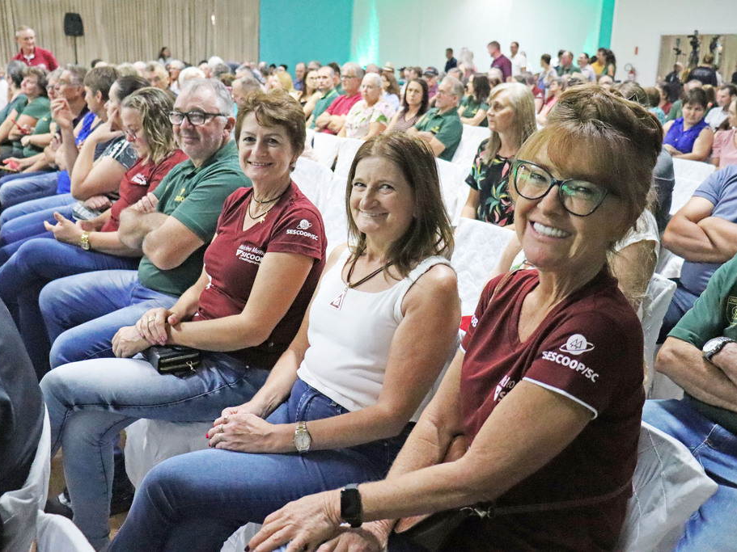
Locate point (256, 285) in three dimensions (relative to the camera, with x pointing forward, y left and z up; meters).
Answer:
(1.97, 0.32, -0.03)

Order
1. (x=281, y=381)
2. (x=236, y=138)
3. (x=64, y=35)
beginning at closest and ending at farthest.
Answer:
(x=281, y=381) < (x=236, y=138) < (x=64, y=35)

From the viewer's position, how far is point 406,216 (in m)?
1.67

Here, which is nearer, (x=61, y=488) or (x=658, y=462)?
(x=658, y=462)

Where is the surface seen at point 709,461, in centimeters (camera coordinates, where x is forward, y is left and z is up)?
(167, -81, -44)

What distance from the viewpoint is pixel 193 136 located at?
258cm

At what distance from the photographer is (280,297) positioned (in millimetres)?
1960

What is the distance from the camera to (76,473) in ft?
6.68

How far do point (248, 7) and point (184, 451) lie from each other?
16816 mm

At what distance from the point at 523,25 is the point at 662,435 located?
16117mm

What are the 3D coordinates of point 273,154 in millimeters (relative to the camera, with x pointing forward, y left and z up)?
(2118, 286, 367)

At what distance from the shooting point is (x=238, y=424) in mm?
1589

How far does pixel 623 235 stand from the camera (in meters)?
1.18

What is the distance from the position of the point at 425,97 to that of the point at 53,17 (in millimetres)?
12070

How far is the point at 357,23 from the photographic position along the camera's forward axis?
17.9m

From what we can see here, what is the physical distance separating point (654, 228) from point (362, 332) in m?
0.99

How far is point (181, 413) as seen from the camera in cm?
198

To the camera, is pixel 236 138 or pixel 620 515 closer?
pixel 620 515

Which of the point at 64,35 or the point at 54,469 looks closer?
the point at 54,469

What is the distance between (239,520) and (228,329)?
24.9 inches

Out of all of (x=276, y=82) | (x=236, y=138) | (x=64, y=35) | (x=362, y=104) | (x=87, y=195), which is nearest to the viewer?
(x=236, y=138)

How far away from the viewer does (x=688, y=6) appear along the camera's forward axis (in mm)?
13846

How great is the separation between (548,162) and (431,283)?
1.51 ft
